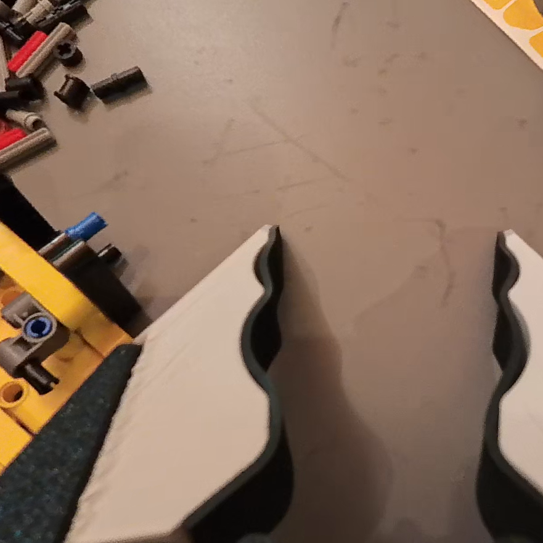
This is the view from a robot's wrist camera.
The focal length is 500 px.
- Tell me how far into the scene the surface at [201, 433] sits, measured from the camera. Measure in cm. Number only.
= 7.9
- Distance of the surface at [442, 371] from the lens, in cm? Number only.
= 13.7
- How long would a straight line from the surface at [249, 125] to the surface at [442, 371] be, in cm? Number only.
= 10.0
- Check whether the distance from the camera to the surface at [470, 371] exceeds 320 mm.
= no
